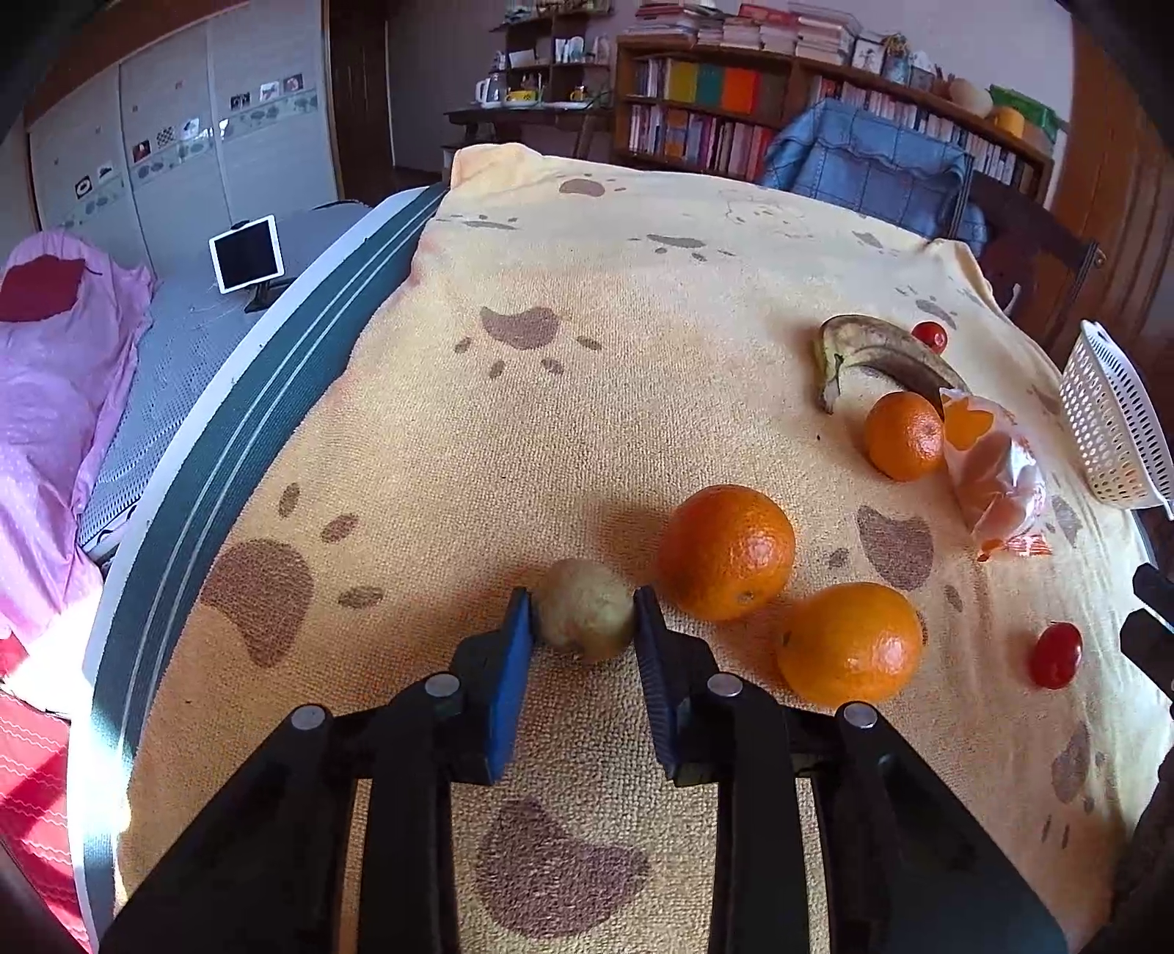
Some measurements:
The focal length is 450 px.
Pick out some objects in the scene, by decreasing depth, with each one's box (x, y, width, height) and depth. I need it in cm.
- wooden chair: [572, 111, 35, 49], 143.4 cm
- white tablet: [209, 215, 75, 79], 80.0 cm
- red cherry tomato: [912, 321, 36, 33], 23.0 cm
- brown banana: [815, 314, 154, 101], 20.5 cm
- orange fruit: [864, 391, 80, 91], 15.2 cm
- orange fruit: [657, 485, 138, 137], 10.9 cm
- orange fruit: [776, 582, 146, 126], 9.5 cm

